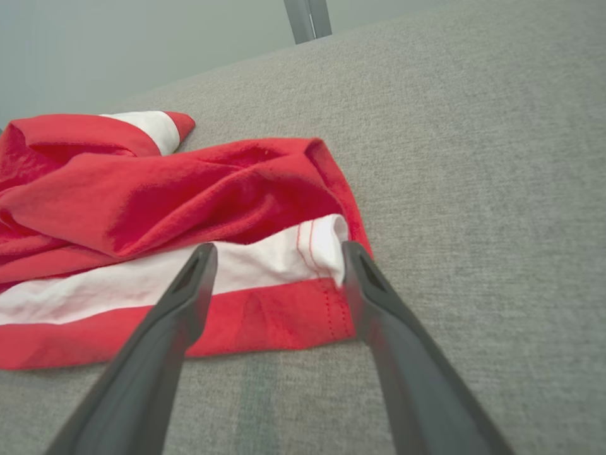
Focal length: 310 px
The nearer to the camera, of the surface at <286, 428> and the surface at <53, 411>, is the surface at <286, 428>.
Depth comparison of the surface at <603, 236> and the surface at <558, 390>: the farther is the surface at <603, 236>.
The distance between the lens and the surface at <368, 74> is 22 cm.
The real-world distance between the surface at <603, 236> and the surface at <558, 390> is approximately 6 cm.
Looking at the surface at <333, 175> and the surface at <148, 352>, what sits nearer the lens is the surface at <148, 352>.
The surface at <333, 175> lies at a distance from the surface at <148, 352> of about 10 cm.
